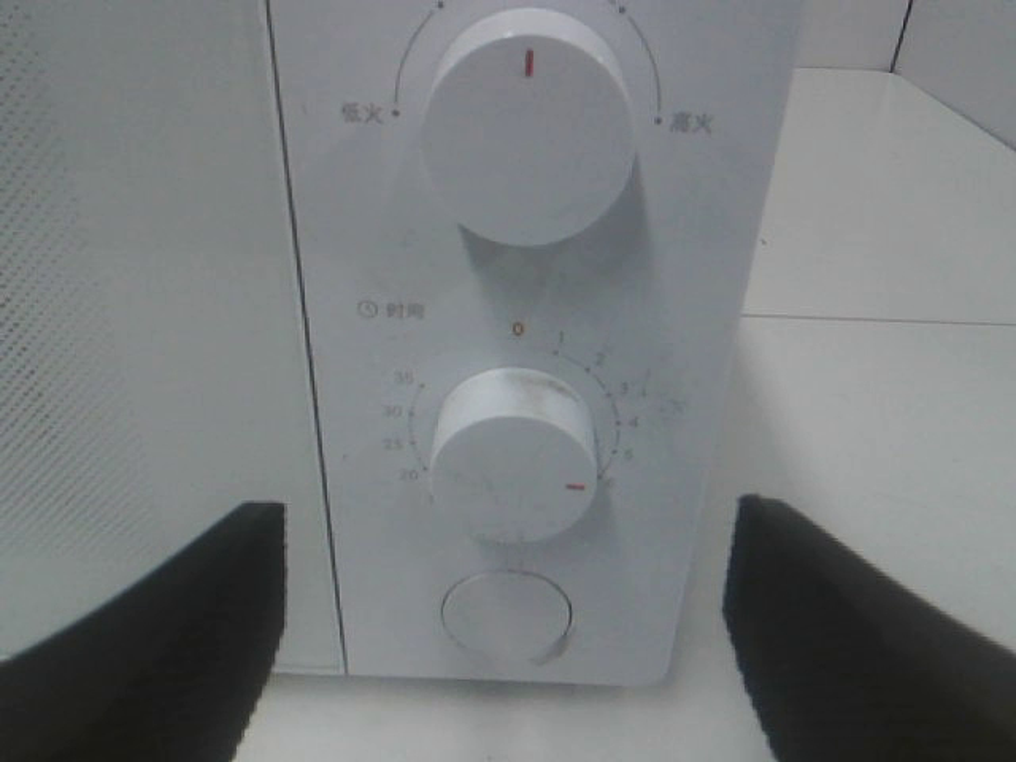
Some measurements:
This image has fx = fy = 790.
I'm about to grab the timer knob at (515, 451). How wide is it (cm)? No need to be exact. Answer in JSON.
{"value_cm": 4}
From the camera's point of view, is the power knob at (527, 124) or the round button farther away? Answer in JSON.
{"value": "round button"}
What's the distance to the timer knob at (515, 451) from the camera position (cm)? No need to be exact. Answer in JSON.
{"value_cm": 17}
